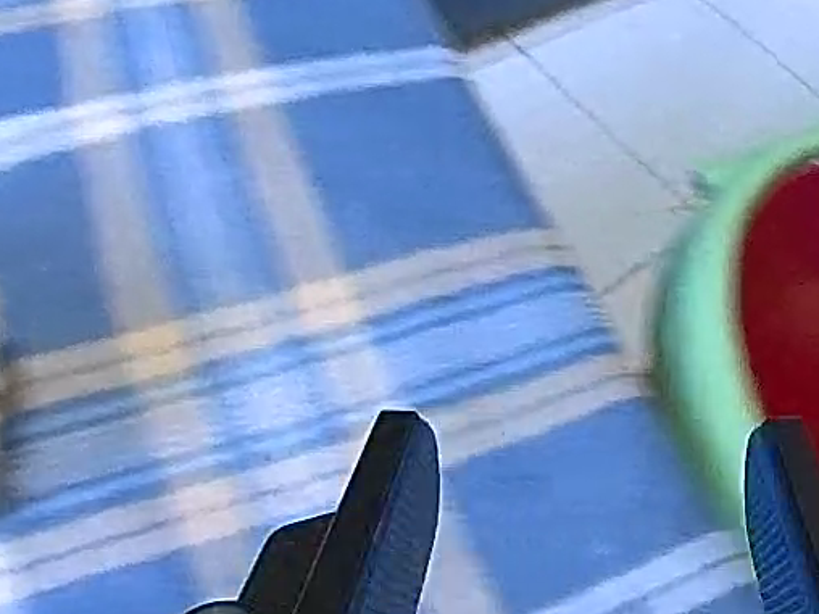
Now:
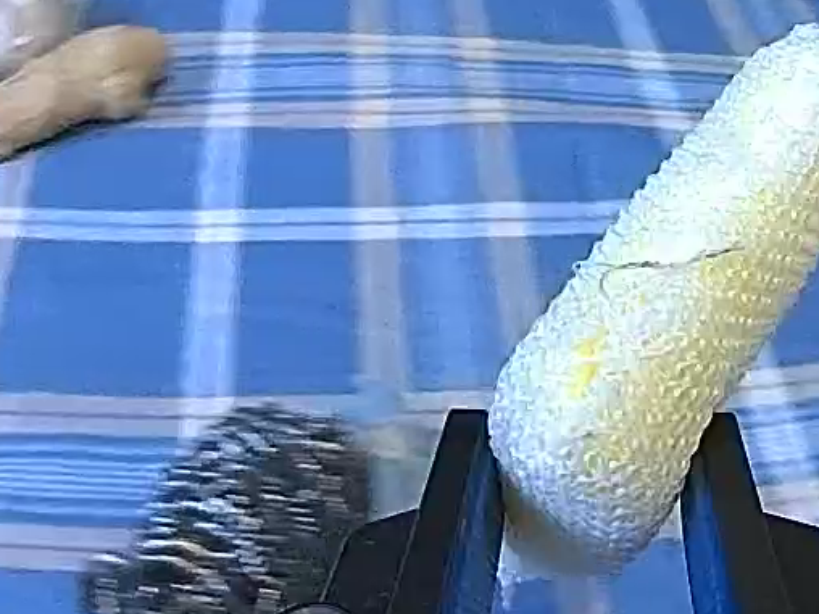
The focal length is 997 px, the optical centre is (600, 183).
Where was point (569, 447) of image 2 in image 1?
moved
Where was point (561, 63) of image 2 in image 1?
out of view
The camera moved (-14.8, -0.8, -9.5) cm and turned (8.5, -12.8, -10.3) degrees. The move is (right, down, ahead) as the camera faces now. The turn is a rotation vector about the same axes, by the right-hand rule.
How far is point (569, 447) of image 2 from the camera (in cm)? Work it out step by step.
Match in image 1: it moved, so can't triangulate
Depth by eye ≈ 9.5 cm
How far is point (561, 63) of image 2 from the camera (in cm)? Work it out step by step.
Match in image 1: out of view, so can't triangulate
Depth by eye ≈ 36.8 cm
